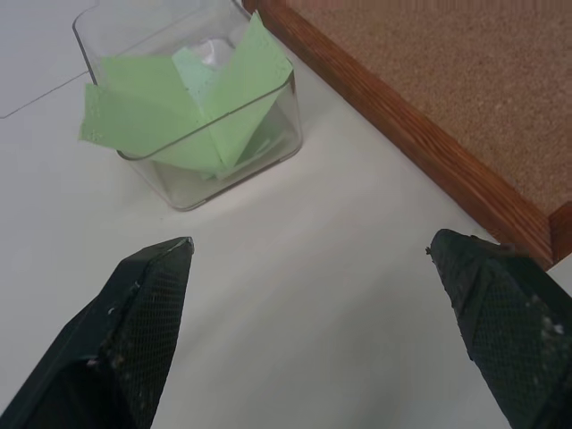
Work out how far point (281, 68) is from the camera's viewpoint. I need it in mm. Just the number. 179
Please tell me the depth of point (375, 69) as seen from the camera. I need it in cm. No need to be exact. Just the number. 24
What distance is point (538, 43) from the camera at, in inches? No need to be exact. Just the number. 9
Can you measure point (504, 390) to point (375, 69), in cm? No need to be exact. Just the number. 21
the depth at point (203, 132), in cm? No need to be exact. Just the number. 19
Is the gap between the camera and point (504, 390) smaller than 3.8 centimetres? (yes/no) no
